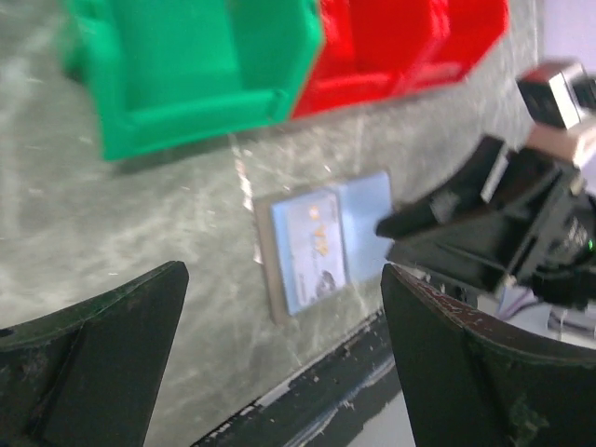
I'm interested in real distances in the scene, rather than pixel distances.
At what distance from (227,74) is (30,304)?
0.186m

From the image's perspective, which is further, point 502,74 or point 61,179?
point 502,74

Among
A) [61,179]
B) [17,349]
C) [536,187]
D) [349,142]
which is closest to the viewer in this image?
[17,349]

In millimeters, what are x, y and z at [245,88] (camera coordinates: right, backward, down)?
(-37, -259, -98)

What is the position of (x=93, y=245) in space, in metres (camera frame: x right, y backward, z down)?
(-0.120, -0.214, 0.011)

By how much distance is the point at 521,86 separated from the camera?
256mm

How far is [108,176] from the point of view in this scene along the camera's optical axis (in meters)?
0.214

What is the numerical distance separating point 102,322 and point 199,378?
0.202 meters

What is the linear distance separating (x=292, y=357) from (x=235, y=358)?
60 mm

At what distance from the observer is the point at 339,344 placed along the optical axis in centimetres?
35.7

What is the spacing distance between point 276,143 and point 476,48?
23.6 centimetres

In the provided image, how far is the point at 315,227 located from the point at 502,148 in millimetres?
161

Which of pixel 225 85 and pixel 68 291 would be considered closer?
pixel 68 291

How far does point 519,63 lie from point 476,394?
2.011 ft

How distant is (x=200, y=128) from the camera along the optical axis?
0.669 ft

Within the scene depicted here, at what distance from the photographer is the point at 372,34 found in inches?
11.97

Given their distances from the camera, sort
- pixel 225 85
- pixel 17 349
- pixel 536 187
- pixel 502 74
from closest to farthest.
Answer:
pixel 17 349, pixel 536 187, pixel 225 85, pixel 502 74

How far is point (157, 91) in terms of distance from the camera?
22.6 centimetres

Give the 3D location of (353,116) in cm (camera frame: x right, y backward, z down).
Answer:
(5.2, -33.4, -10.0)

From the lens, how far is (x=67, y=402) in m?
0.075

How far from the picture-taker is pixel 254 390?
300 mm

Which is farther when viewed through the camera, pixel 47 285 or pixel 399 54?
pixel 399 54

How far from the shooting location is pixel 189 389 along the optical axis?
0.263 meters
